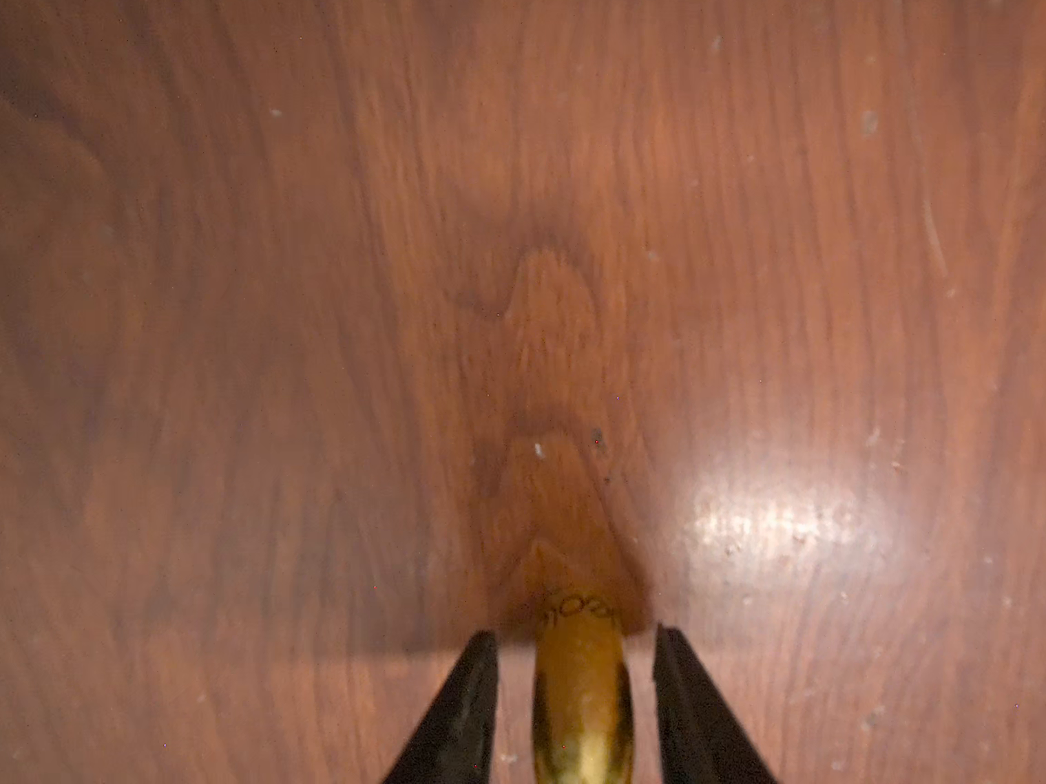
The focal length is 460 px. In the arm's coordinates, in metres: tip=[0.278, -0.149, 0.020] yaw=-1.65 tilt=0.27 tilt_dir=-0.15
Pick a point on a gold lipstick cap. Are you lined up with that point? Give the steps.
Gold lipstick cap: at (581, 679)
Going straight down, the gripper lands at: (580, 645)
Gap right in the picture ~ 0.001 m
Gap up in the picture ~ 0.003 m
Picture right, in the arm's axes = (cos(yaw), sin(yaw)) = (cos(-1.65), sin(-1.65)) = (-0.079, -0.997)
Picture up, in the arm's axes = (-sin(yaw), cos(yaw)) = (0.997, -0.079)
Move = gap right * picture right + gap up * picture up = 0.001 * (-0.079, -0.997) + 0.003 * (0.997, -0.079) = (0.003, -0.001) m
New position = tip + move = (0.278, -0.149) + (0.003, -0.001) = (0.281, -0.150) m
Distance to move = sqrt(0.003**2 + (-0.001)**2) = 0.003 m
Lined up (within 0.02 m)? 0.003 < 0.02, so yes
